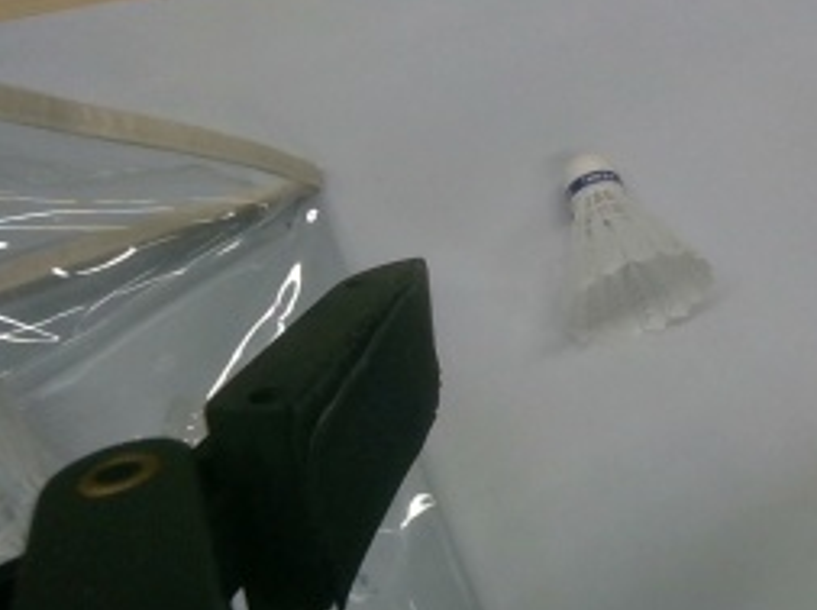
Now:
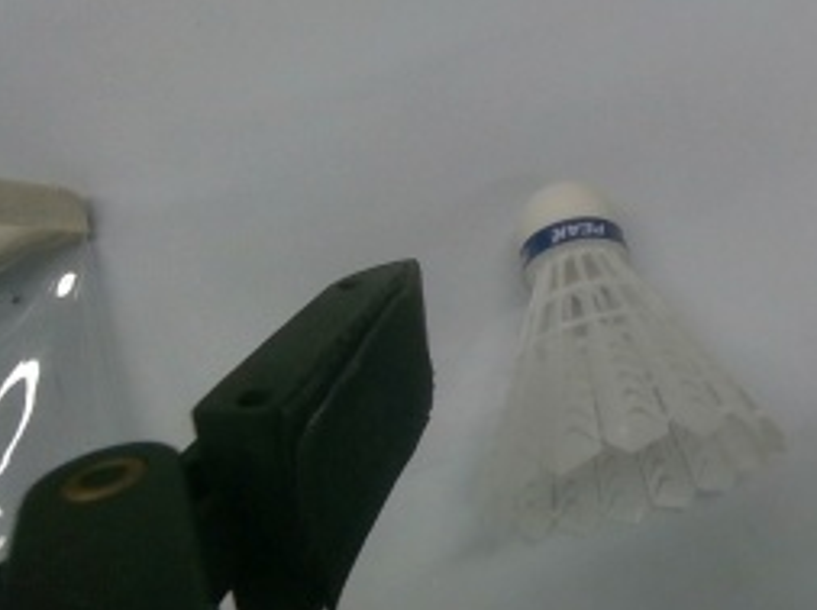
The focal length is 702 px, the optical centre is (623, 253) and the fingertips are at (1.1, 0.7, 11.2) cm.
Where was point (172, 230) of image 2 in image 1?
[366, 185]
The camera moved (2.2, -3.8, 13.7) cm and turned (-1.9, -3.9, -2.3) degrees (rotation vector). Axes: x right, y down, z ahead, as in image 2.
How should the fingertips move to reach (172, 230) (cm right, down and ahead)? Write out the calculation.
Match in image 1: (366, 185)
Lens distortion: small
With the camera's turn undone = (366, 185) rotated by (1.9, 3.9, 2.3) degrees = (421, 154)
Parallax in x = 421 - 172 = 249 px
Pixels from centre = 421 - 623 = -202 px
Depth = (focal length * move right - pixels from centre * move ahead) / parallax = (702 * 2.2 - (-202) * 13.7) / 249 = (1544.4 - (-2767.4)) / 249 = 4311.8 / 249 = 17.3 cm
Right of the camera = (x - centre x) * depth / focal length = (172 - 623) * 17.3 / 702 = -11.1 cm
Down from the camera = (y - centre y) * depth / focal length = (230 - 253) * 17.3 / 702 = -0.6 cm
From the fingertips = (right, down, depth) - fingertips = (-11.1, -0.6, 17.3) - (1.1, 0.7, 11.2) = (-12.2, -1.3, 6.1) cm
Is that point where the fingertips would close? no
